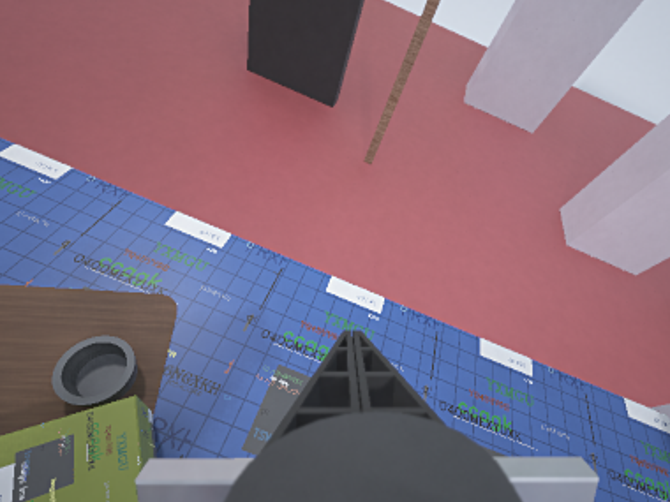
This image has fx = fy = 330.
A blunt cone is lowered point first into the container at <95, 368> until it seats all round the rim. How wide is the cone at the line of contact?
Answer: 35 mm.
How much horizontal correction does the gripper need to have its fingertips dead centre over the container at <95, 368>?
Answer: 139 mm.
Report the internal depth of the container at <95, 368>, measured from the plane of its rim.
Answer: 18 mm.
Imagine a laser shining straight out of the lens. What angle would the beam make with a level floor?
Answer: 51 deg.
